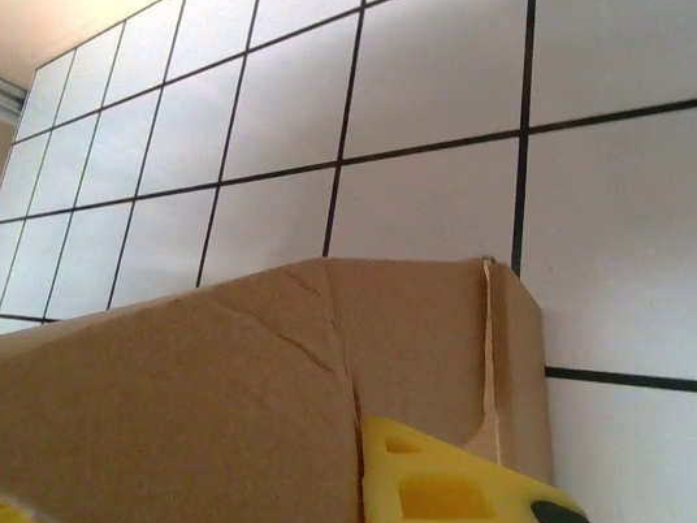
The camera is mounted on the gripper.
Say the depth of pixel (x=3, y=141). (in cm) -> 67.6 cm
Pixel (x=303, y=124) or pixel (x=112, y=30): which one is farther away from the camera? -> pixel (x=112, y=30)
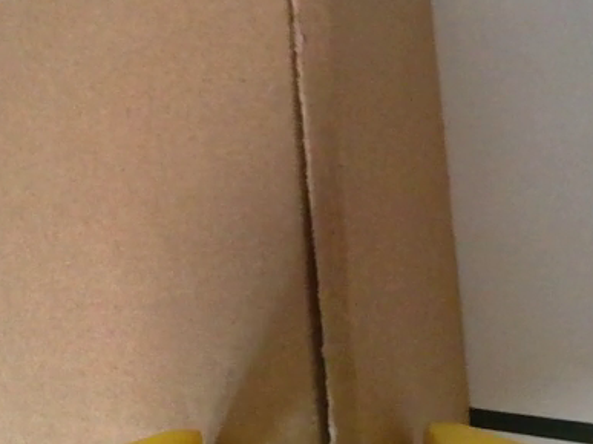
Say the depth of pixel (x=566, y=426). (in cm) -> 11.0 cm
